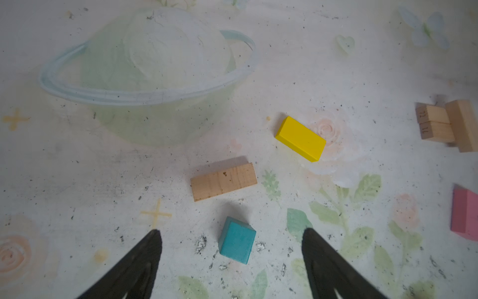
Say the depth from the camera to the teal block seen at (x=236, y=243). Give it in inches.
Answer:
The camera is 6.6 in from the teal block seen at (x=236, y=243).
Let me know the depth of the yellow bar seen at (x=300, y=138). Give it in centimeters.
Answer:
Maybe 21.9 cm.
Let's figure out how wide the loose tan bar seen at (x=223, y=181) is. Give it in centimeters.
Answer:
Something like 2.5 cm.
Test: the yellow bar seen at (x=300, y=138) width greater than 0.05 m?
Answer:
No.
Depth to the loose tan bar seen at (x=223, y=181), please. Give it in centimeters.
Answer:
That's 19.4 cm.
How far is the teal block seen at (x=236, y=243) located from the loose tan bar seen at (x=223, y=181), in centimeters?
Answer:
Close to 6.0 cm.
